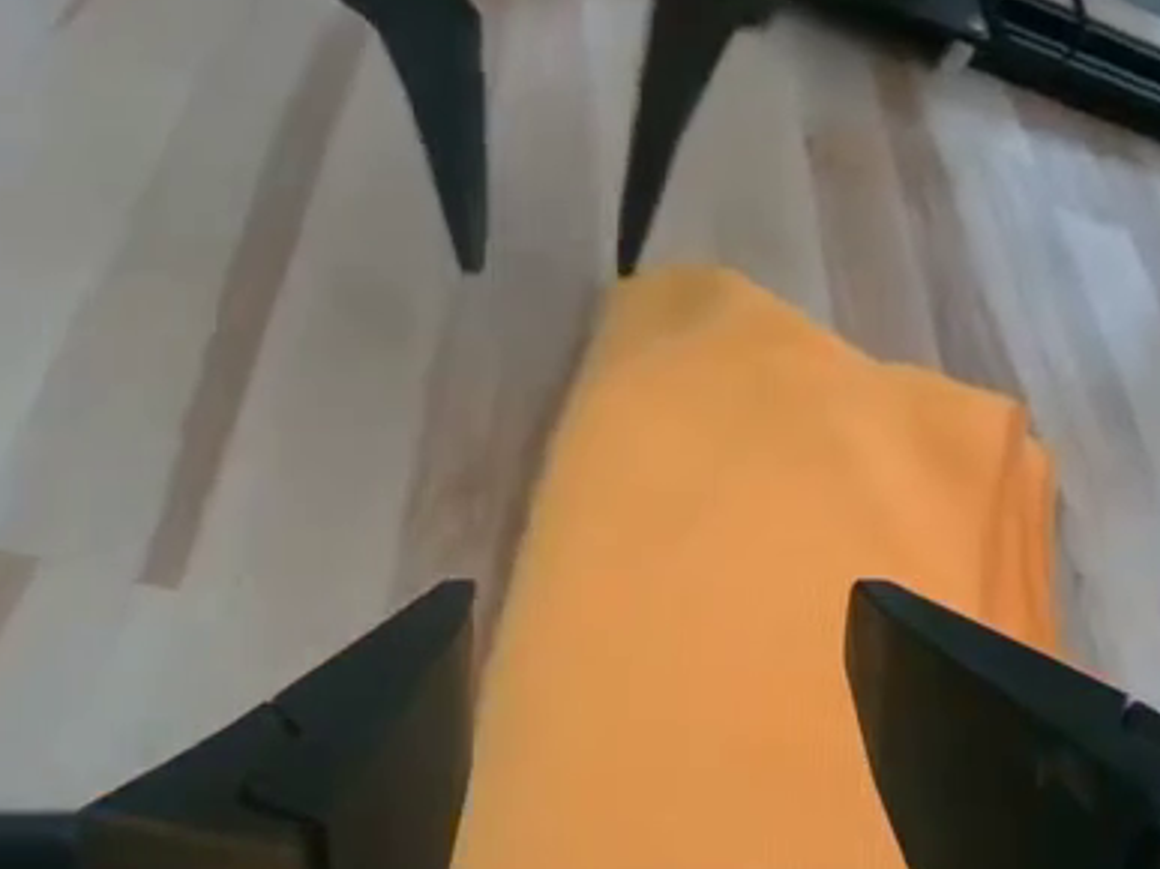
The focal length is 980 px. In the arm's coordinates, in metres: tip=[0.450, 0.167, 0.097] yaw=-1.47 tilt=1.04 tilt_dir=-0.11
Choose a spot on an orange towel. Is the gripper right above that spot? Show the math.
Orange towel: pixel (780, 468)
Spot straight below the gripper: (434, 856)
Gap right in the image ≈ 0.092 m
Gap up in the image ≈ 0.115 m
Image right, in the arm's axes = (cos(yaw), sin(yaw)) = (cos(-1.47), sin(-1.47)) = (0.101, -0.995)
Image up, in the arm's axes = (-sin(yaw), cos(yaw)) = (0.995, 0.101)
Move = gap right × image right + gap up × image up = 0.092 × (0.101, -0.995) + 0.115 × (0.995, 0.101) = (0.124, -0.080) m
Target = tip + move = (0.450, 0.167) + (0.124, -0.080) = (0.574, 0.087) m
Length of the move = √(0.124² + (-0.080)²) = 0.148 m
Lined up (within 0.02 m)? 0.148 ≥ 0.02, so no
